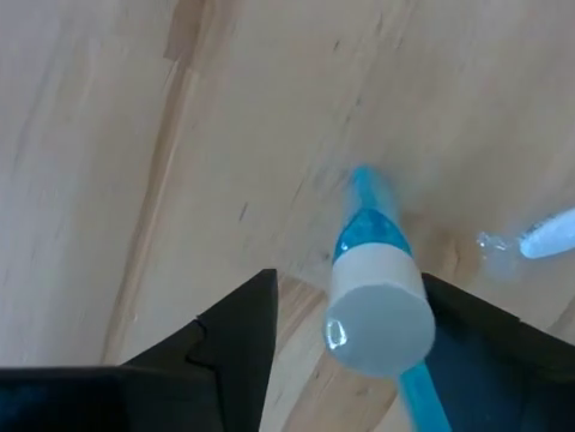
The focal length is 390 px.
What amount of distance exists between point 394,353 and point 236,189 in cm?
11.7

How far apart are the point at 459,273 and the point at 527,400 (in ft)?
0.43

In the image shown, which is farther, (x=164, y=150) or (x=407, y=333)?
(x=164, y=150)

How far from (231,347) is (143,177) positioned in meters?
0.13

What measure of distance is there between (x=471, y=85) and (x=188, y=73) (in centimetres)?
11.8

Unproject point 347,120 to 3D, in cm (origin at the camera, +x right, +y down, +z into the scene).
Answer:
(2.6, -4.1, 16.5)

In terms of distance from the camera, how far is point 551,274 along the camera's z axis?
0.17m

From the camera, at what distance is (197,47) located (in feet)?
0.53

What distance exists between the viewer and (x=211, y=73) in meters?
0.17

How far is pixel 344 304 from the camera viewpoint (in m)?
0.08

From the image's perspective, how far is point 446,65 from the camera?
0.15 metres

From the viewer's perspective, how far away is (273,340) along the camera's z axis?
9.9 cm

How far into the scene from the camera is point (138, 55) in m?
0.17

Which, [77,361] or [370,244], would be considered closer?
[370,244]

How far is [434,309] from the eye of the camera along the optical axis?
0.283 ft

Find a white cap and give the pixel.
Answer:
(373, 315)

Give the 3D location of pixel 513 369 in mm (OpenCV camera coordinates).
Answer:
(36, 25, 59)

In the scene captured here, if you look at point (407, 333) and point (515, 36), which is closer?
point (407, 333)
